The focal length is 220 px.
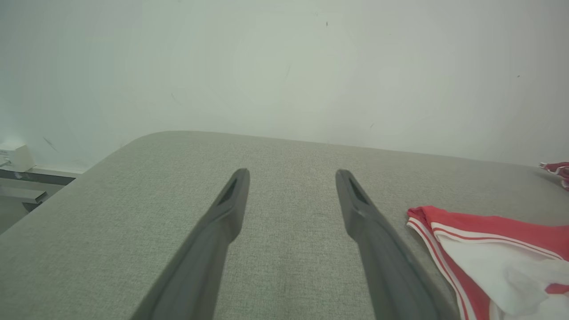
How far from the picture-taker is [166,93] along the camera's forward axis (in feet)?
1.983

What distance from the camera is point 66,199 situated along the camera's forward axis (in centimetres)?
27.0

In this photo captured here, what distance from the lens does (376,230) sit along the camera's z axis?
0.235 feet

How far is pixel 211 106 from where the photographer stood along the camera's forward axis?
625mm

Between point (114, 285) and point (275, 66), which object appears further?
point (275, 66)

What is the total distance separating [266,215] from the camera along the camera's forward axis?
26.0 centimetres

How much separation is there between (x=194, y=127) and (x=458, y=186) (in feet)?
2.181

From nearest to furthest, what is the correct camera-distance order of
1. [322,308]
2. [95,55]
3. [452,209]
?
[322,308], [452,209], [95,55]

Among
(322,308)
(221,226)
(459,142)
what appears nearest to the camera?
(221,226)

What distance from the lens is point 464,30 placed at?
527 mm

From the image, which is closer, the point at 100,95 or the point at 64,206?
the point at 64,206

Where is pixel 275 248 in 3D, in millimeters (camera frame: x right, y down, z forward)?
(-10, 82, 225)

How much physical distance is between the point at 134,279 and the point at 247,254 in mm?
104

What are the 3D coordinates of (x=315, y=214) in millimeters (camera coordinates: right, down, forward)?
(38, 55, 267)

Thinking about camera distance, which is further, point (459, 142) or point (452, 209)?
point (459, 142)

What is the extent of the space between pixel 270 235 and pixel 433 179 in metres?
0.312

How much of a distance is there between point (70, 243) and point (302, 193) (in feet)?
0.879

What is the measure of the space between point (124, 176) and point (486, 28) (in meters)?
0.880

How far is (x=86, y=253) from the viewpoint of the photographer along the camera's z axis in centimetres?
20.6

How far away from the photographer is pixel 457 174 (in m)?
0.399

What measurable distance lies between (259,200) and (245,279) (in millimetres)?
104

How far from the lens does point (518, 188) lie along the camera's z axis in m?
0.378

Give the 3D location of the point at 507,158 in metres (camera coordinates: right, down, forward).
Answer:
(0.757, -0.039, 0.695)
